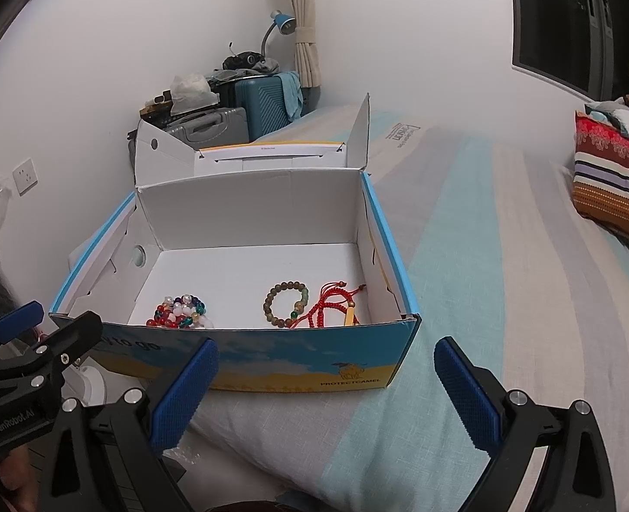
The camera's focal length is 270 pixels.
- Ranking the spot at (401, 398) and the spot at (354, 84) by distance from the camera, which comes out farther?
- The spot at (354, 84).
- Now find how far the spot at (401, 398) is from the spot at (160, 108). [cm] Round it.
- 109 cm.
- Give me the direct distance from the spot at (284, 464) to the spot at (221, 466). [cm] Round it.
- 59 cm.
